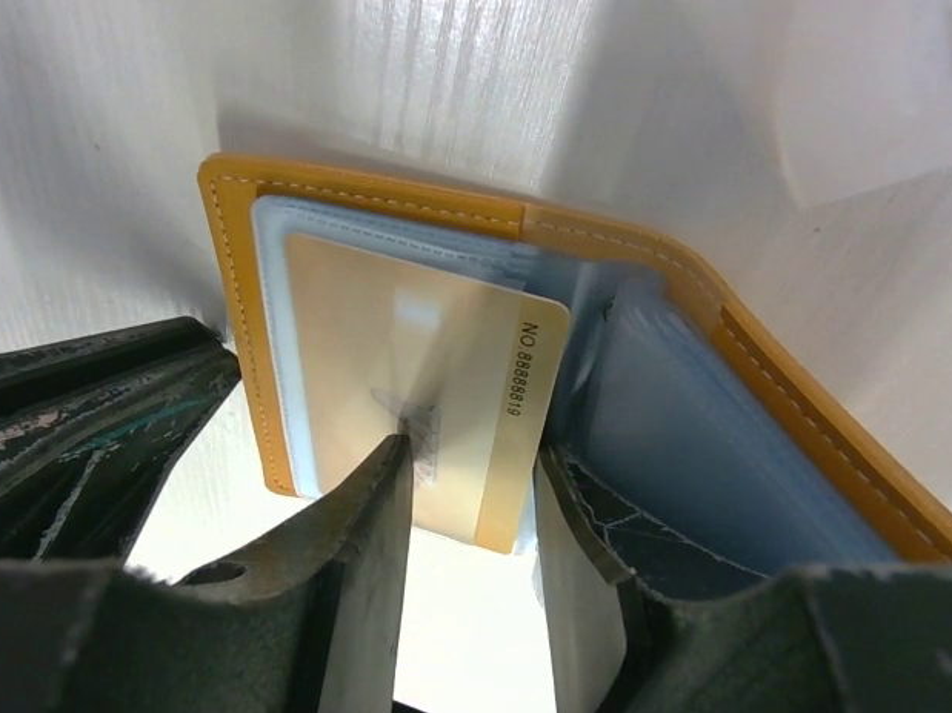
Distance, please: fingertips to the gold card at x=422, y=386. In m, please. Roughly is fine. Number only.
0.02
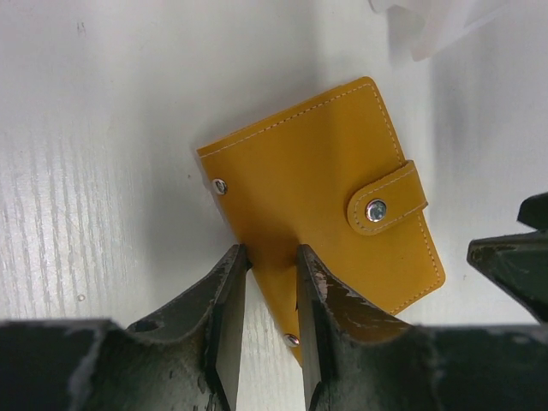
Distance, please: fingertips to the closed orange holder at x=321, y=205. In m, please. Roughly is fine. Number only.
0.03
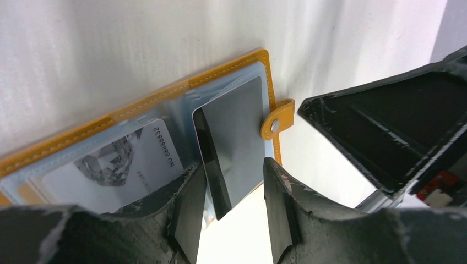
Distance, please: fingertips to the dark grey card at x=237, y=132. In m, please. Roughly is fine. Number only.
0.02
